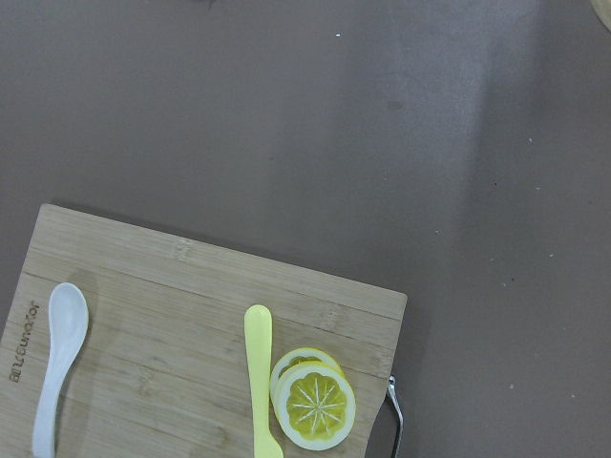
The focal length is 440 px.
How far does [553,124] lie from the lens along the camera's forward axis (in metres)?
0.348

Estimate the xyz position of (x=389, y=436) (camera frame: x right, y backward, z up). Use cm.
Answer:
(6.3, -33.8, -16.0)

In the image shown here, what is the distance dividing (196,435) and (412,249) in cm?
22.6

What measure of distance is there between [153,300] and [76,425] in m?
0.121

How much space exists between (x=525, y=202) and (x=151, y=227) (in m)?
0.313

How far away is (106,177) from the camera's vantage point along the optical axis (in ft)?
1.330

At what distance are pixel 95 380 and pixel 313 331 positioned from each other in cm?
18.9

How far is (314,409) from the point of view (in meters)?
0.319

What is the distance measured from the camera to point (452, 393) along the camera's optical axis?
0.336m

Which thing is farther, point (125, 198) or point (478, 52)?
point (125, 198)

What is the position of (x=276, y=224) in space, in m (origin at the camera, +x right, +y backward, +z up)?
(-0.026, -0.374, 0.002)

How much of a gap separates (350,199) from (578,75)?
8.06 inches

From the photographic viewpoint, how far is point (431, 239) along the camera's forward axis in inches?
13.87

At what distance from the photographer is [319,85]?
384mm

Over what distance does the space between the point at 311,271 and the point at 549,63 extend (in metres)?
0.254

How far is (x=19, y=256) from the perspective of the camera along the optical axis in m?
0.409

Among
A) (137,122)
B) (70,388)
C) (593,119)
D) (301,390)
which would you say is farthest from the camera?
(137,122)

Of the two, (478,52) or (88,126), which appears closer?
(478,52)

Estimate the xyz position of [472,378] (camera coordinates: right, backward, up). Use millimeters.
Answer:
(125, -335, -115)

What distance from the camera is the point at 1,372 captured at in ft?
1.256

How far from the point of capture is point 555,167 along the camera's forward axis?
34.4 cm

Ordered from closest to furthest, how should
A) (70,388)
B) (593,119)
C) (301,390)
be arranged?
(301,390), (593,119), (70,388)

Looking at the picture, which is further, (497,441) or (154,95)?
(154,95)
